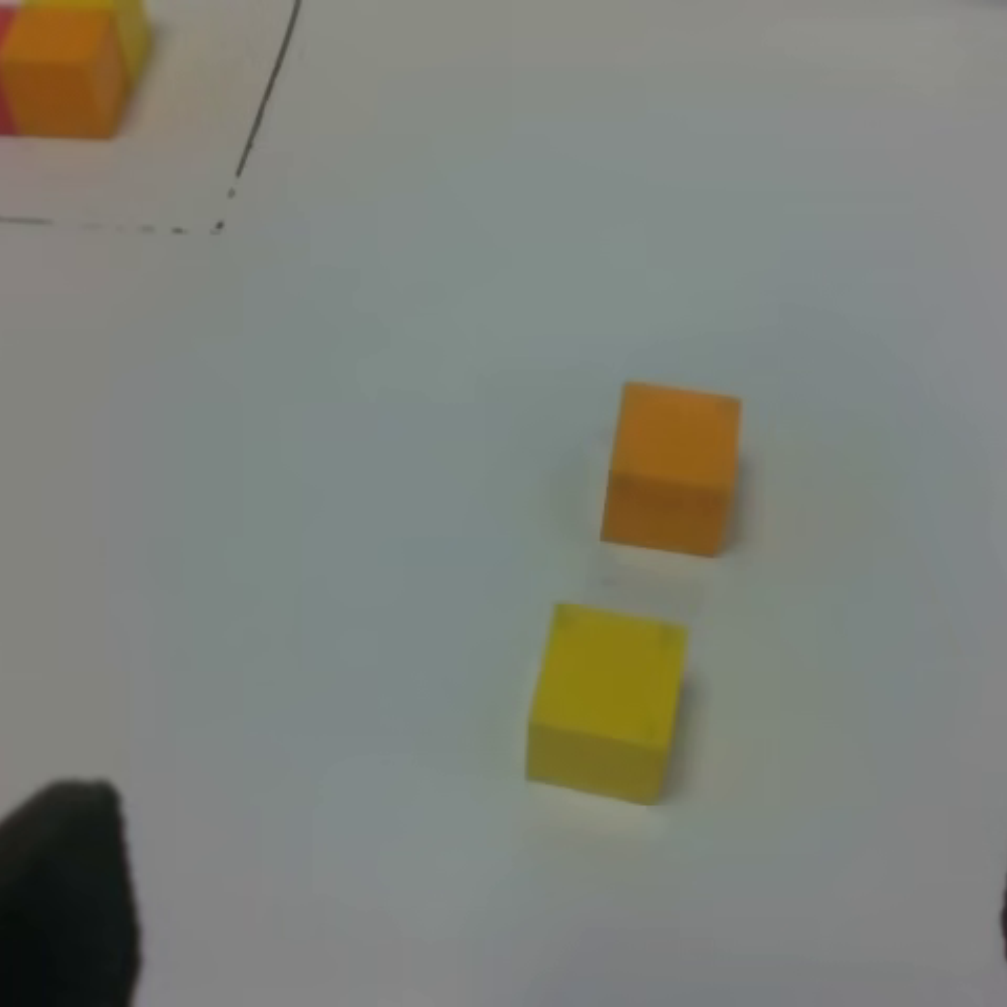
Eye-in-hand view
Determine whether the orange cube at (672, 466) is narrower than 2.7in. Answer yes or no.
Yes
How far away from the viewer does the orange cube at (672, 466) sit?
Around 16.3in.
